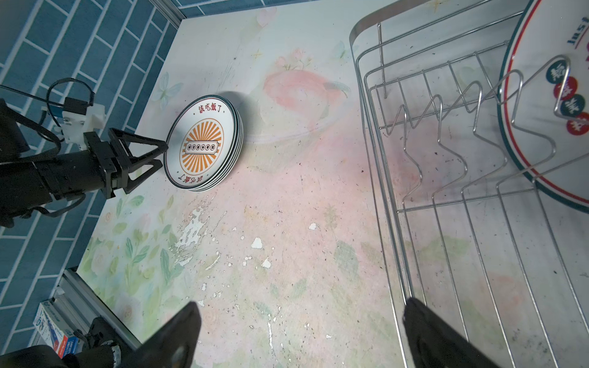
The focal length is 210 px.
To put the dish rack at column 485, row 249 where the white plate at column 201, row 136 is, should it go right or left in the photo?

Left

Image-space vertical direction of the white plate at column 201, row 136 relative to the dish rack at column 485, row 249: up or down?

Up

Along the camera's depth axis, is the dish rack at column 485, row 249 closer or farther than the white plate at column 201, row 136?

Closer

